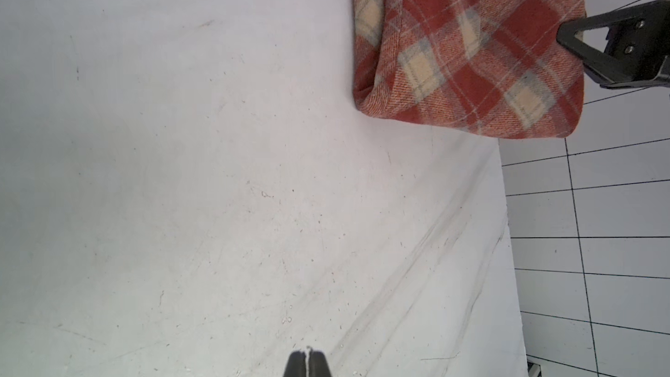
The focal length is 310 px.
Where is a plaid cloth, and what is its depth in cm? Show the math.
Location: (464, 1)
Edge pixels: (354, 25), (559, 25)
Span in pixels = 559 - 354 = 205 px
Physical span: about 21.4 cm
Distance = focal length * physical span / span in pixels = 310 * 21.4 / 205 = 32.4 cm
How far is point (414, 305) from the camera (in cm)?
32.9
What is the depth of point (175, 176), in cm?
17.7
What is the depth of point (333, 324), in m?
0.25
